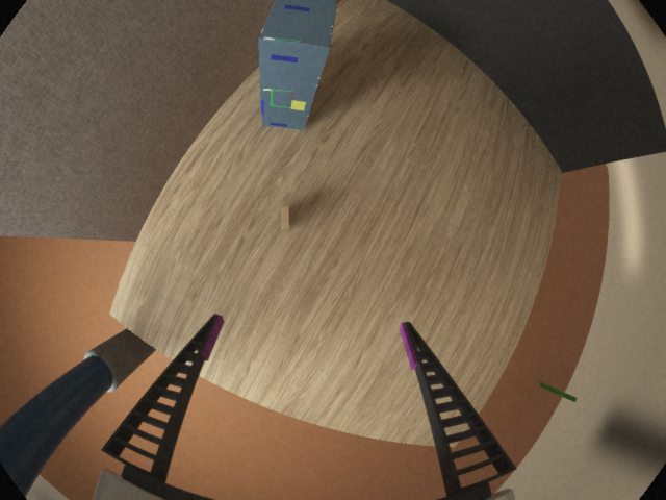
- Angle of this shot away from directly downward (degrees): 13°
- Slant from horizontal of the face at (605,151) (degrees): 90°
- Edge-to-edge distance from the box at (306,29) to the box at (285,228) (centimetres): 14 centimetres
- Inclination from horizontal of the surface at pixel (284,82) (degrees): 90°
